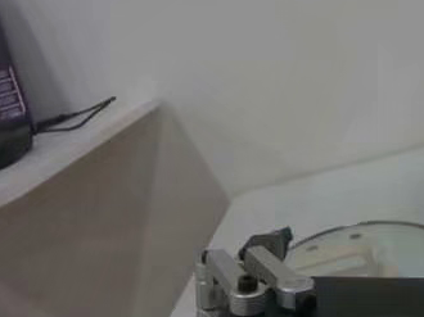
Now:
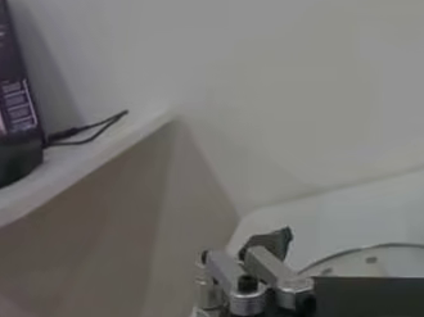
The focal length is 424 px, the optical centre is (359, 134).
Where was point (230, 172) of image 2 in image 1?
[219, 157]
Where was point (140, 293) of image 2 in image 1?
[133, 276]
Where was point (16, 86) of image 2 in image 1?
[2, 74]
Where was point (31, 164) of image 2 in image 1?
[21, 150]
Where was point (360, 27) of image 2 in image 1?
[343, 13]
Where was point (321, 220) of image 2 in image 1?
[308, 201]
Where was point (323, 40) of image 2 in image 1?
[307, 25]
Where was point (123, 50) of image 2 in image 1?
[110, 37]
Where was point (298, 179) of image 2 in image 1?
[286, 162]
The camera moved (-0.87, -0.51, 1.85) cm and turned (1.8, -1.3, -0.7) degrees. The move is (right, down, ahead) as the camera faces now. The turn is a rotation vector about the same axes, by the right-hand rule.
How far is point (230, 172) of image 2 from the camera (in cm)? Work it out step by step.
In image 1: (219, 157)
Lens distortion: small
Corrected for the turn = (219, 157) rotated by (-1.8, 1.3, 0.7) degrees = (229, 169)
Disparity in y = 169 − 172 = -3 px, too small to triangulate
Depth ≈ 72.1 cm
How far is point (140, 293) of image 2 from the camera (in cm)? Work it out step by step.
In image 1: (133, 276)
Lens distortion: small
Corrected for the turn = (133, 276) rotated by (-1.8, 1.3, 0.7) degrees = (141, 286)
Disparity in y = 286 − 293 = -7 px, too small to triangulate
Depth ≈ 80.2 cm
